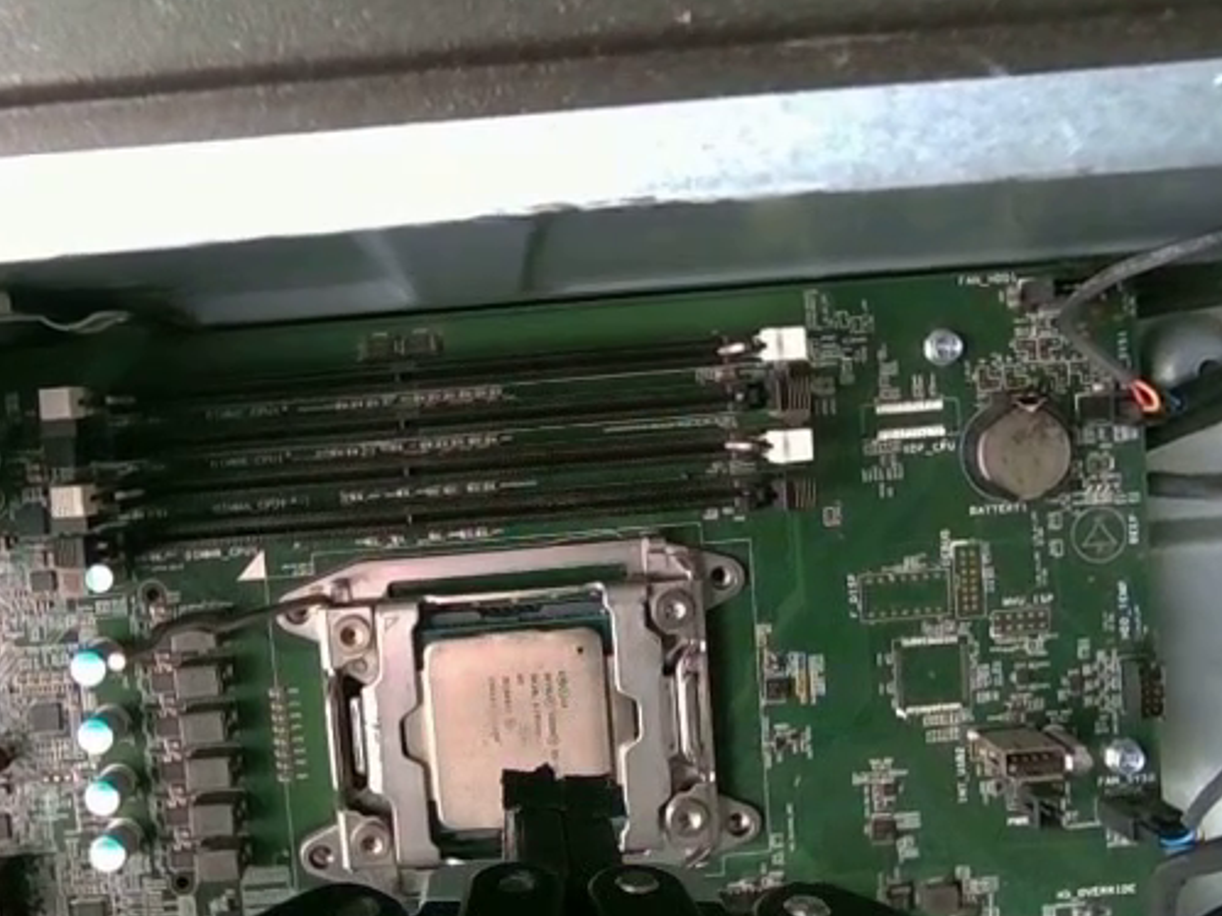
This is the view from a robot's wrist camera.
**Question:** What width must the gripper clear to close on the coin battery? (in mm) Tell me briefly.
**Answer:** Close to 23 millimetres.

**Question:** Estimate, in the real 3D scene, the distance from the cpu cover at (356, 687) to the coin battery at (1019, 449). (in mm) Tell me briefly.
**Answer:** About 152 millimetres apart.

